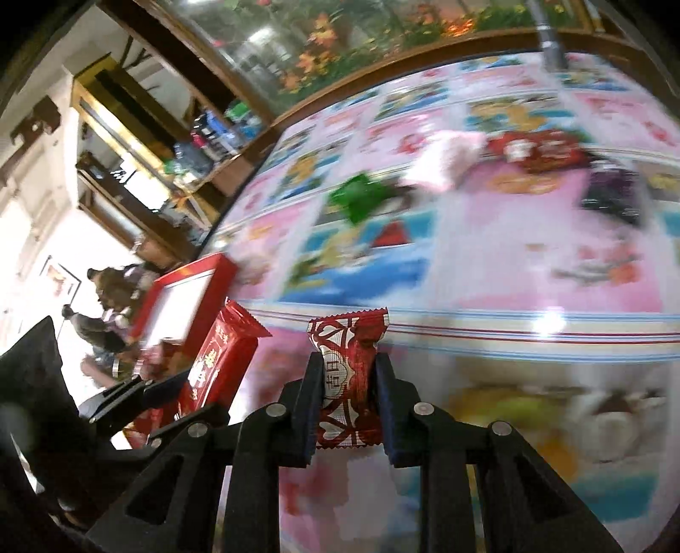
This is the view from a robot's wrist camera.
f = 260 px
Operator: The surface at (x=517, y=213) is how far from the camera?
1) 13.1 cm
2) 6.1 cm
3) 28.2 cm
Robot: 1
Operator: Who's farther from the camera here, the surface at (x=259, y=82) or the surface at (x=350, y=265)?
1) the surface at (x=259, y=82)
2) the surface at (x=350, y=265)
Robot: 1
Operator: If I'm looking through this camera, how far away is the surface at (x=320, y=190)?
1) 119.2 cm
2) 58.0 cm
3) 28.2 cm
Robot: 3
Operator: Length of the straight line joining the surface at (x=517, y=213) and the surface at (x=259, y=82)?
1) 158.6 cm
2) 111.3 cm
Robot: 1
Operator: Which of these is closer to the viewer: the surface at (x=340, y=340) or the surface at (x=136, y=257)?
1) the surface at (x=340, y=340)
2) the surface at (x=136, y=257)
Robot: 1
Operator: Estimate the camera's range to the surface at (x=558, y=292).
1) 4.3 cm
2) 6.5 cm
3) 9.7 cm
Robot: 3
